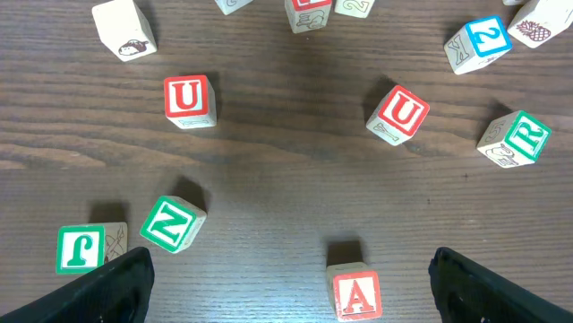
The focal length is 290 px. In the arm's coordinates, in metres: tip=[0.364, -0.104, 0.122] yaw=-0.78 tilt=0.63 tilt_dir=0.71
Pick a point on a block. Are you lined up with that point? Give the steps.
Block: pixel (357, 292)
Where the gripper would land if it went straight down: (277, 235)
Offset right in the picture: about 0.052 m
Offset up in the picture: about -0.034 m
Picture right, in the arm's axes = (cos(yaw), sin(yaw)) = (cos(-0.78), sin(-0.78)) = (0.711, -0.703)
Picture up, in the arm's axes = (-sin(yaw), cos(yaw)) = (0.703, 0.711)
Move = offset right * picture right + offset up * picture up = 0.052 * (0.711, -0.703) + (-0.034) * (0.703, 0.711) = (0.013, -0.061) m
New position = tip + move = (0.364, -0.104) + (0.013, -0.061) = (0.377, -0.165) m
Distance to move = sqrt(0.013^2 + (-0.061)^2) = 0.062 m
Lined up (within 0.02 m)? 0.062 >= 0.02, so no
